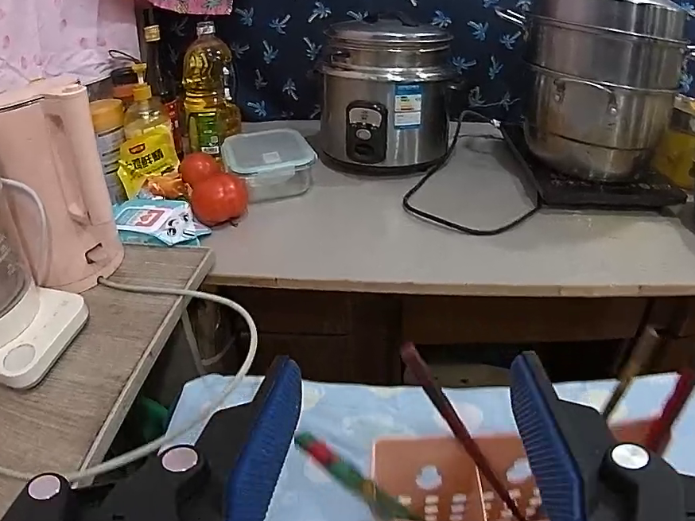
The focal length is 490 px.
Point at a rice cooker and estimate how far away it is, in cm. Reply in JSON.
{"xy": [387, 101], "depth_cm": 79.0}
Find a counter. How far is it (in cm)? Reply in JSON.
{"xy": [522, 252], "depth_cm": 66.4}
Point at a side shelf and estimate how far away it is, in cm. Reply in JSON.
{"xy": [29, 403], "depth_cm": 34.3}
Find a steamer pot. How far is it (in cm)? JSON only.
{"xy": [610, 93], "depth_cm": 67.8}
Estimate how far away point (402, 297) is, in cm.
72.6
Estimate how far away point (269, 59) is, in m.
1.068
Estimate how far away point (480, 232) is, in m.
0.703
